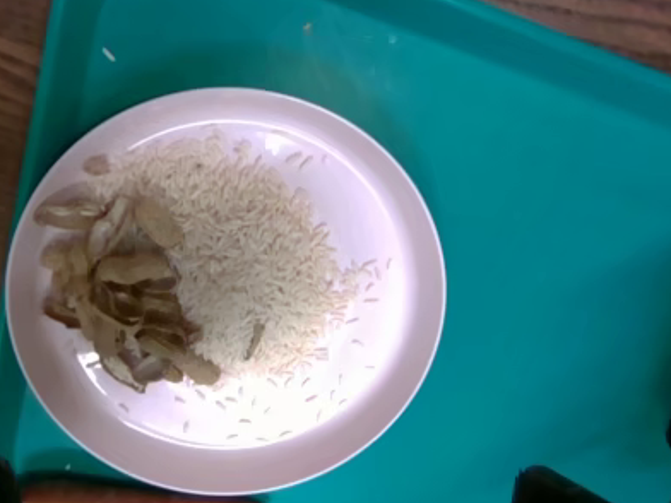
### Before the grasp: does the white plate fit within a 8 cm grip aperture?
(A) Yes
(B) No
(B) No

